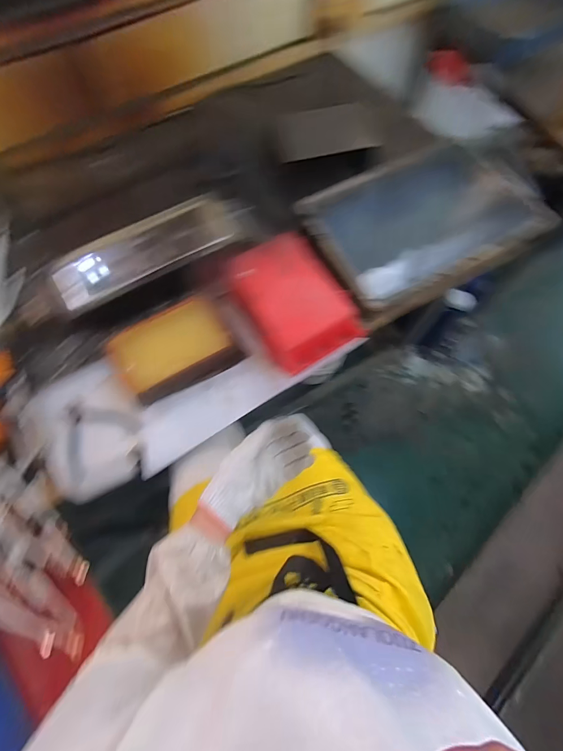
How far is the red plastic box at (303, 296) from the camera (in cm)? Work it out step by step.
Edges: (258, 244), (328, 355)
True size ≈ 22.9 cm
Size in the image = √((328 − 258)² + (355 − 244)²) = 131 px
Focal length ≈ 340 px
Depth = focal length × true size ÷ size in the image = 340 × 22.9 ÷ 131 = 59.4 cm
